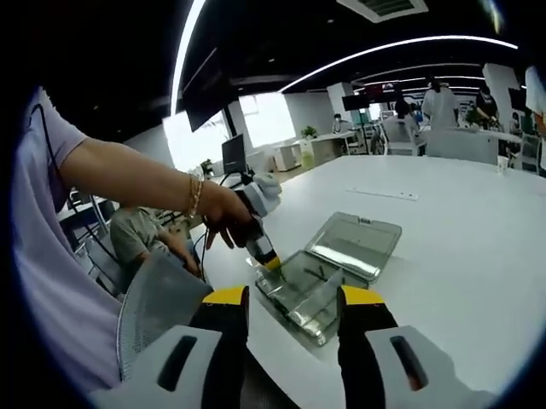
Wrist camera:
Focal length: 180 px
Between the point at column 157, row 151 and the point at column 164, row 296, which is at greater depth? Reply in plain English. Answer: Of the point at column 157, row 151 and the point at column 164, row 296, the one sitting further away is the point at column 157, row 151.
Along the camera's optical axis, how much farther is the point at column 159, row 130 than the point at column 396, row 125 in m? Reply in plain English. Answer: The depth gap between the point at column 396, row 125 and the farther point at column 159, row 130 is 1.64 m.
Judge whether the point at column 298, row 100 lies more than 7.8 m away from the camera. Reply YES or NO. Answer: NO
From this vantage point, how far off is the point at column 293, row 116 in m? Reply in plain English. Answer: The point at column 293, row 116 sits 5.31 m from the camera.
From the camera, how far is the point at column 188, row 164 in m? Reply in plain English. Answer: Seen from the camera, the point at column 188, row 164 lies at a depth of 3.94 m.
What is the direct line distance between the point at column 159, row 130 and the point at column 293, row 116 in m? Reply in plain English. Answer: A string stretched from the point at column 159, row 130 to the point at column 293, row 116 would measure 4.09 m.
